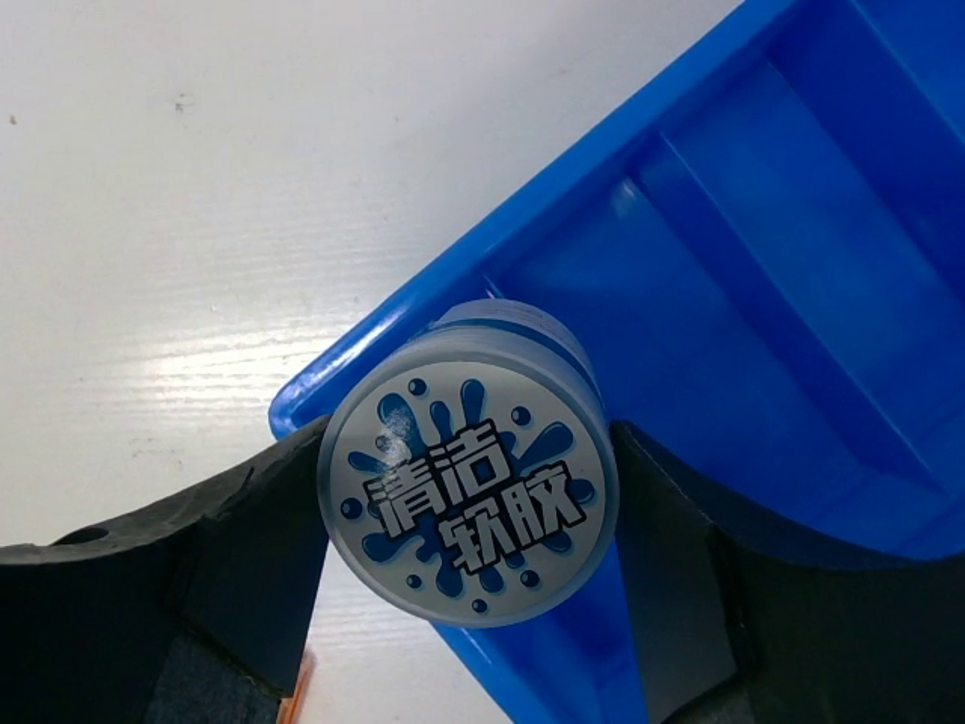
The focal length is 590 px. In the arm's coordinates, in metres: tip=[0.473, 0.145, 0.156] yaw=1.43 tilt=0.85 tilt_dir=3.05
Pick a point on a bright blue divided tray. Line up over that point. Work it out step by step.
Bright blue divided tray: pixel (745, 245)
Where the gripper would land: (472, 433)
Error right in the picture: about 0.094 m
Error up in the picture: about 0.061 m
Picture right, in the arm's axes = (cos(yaw), sin(yaw)) = (cos(1.43), sin(1.43)) = (0.140, 0.990)
Picture up, in the arm's axes = (-sin(yaw), cos(yaw)) = (-0.990, 0.140)
Move = error right * picture right + error up * picture up = 0.094 * (0.140, 0.990) + 0.061 * (-0.990, 0.140) = (-0.047, 0.102) m
Goal = tip + move = (0.473, 0.145) + (-0.047, 0.102) = (0.426, 0.247) m
Distance to move = sqrt((-0.047)^2 + 0.102^2) = 0.112 m
Lined up already (within 0.02 m)? 0.112 >= 0.02, so no
